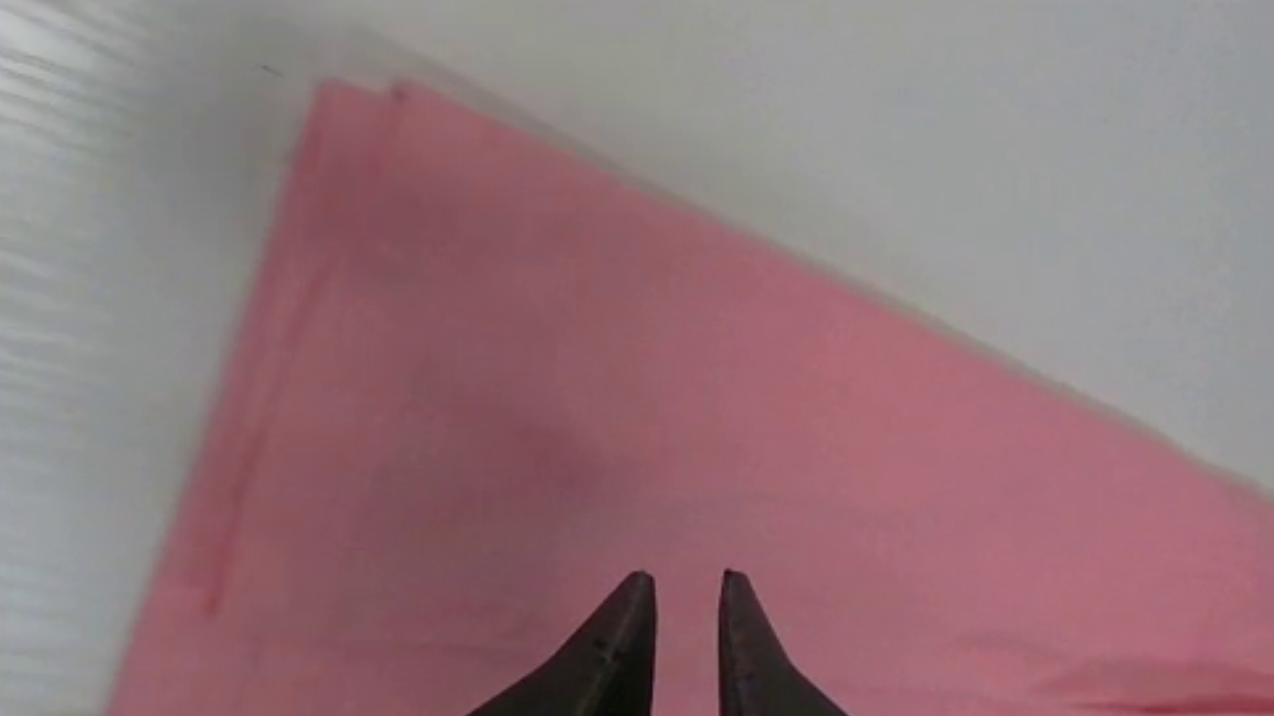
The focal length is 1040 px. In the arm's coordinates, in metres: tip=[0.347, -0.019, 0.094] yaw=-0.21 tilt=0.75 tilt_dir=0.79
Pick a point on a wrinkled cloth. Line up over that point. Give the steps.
Wrinkled cloth: pixel (522, 385)
Spot straight below the gripper: (527, 464)
Gap right in the picture ~ -0.001 m
Gap up in the picture ~ 0.017 m
Picture right, in the arm's axes = (cos(yaw), sin(yaw)) = (cos(-0.21), sin(-0.21)) = (0.978, -0.208)
Picture up, in the arm's axes = (-sin(yaw), cos(yaw)) = (0.208, 0.978)
Move = gap right * picture right + gap up * picture up = -0.001 * (0.978, -0.208) + 0.017 * (0.208, 0.978) = (0.003, 0.017) m
Goal = tip + move = (0.347, -0.019) + (0.003, 0.017) = (0.350, -0.002) m
Distance to move = sqrt(0.003**2 + 0.017**2) = 0.017 m
Lined up before moving (within 0.02 m)? 0.017 < 0.02, so yes
